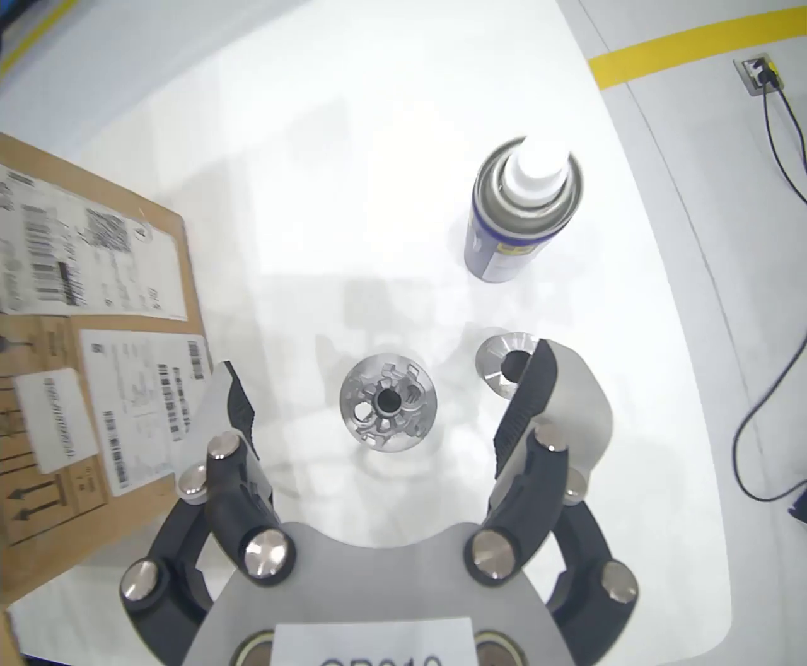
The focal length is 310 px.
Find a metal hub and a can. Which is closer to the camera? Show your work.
Metal hub: pixel (388, 396), depth ≈ 17.4 cm
Can: pixel (519, 209), depth ≈ 12.0 cm
Comparison: 12.0 < 17.4
Closer to the camera: can
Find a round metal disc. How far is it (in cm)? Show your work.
Position in the image: (502, 357)
Edges: (489, 386), (514, 332)
Apparent span = √((514 - 489)² + (386 - 332)²) = 60 px
Real span ≈ 3.3 cm
Distance = focal length · real span / apparent span = 310 · 3.3 / 60 = 17.1 cm
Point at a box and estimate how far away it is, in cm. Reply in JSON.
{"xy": [93, 260], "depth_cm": 18.0}
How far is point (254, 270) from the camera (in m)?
0.252
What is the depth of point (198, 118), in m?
0.258
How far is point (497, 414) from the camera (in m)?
0.219
